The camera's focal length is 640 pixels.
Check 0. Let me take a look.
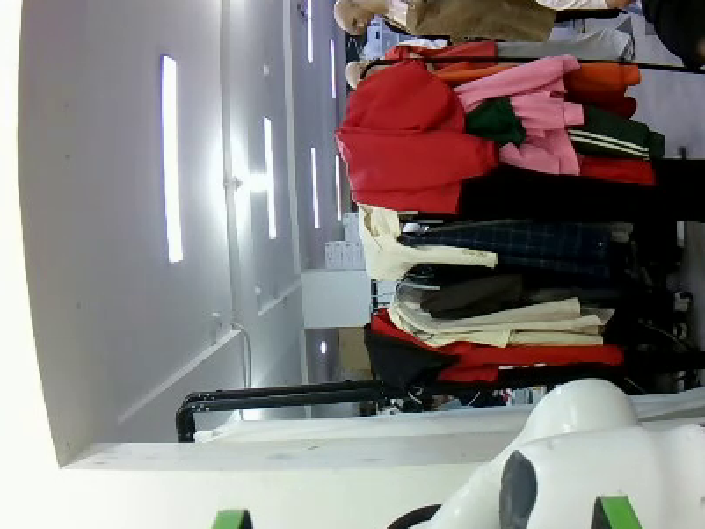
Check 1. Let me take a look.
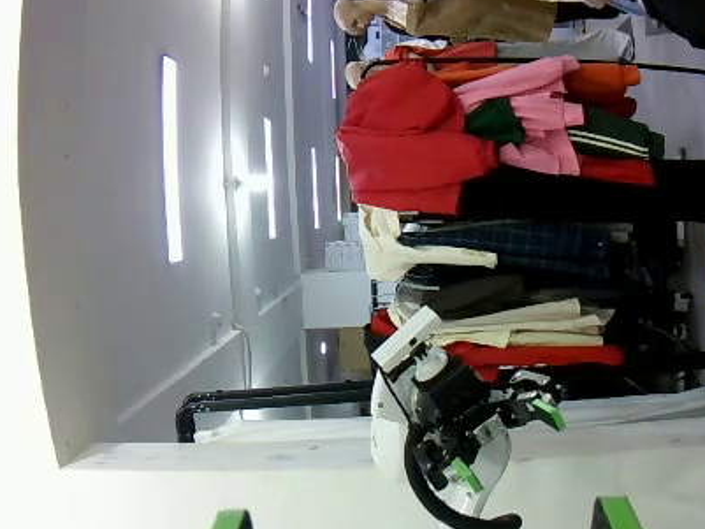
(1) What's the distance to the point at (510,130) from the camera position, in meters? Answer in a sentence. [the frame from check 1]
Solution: Looking through the camera, the point at (510,130) is about 1.70 m away.
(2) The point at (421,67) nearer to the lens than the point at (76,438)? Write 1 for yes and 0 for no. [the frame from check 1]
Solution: 1
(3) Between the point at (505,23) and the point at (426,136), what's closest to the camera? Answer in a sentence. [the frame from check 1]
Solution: Between the point at (426,136) and the point at (505,23), the nearer to the camera turns out to be the point at (426,136).
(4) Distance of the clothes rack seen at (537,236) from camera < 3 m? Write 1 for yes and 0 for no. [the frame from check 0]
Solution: 1
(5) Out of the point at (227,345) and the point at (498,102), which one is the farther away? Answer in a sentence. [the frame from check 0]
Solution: In terms of distance to the camera, between the point at (227,345) and the point at (498,102) the larger belongs to the point at (227,345).
